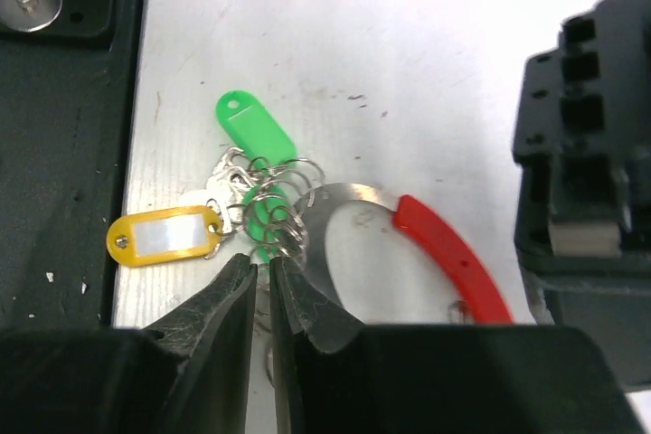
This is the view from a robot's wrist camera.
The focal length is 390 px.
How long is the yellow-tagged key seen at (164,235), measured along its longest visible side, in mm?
48 millimeters
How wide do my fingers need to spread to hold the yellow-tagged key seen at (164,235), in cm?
2.2 centimeters
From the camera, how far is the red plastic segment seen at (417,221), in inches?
7.1 inches
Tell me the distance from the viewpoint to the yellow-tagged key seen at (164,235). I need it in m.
0.169 meters
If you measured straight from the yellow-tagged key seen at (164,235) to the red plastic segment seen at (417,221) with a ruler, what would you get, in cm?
11.4 centimeters
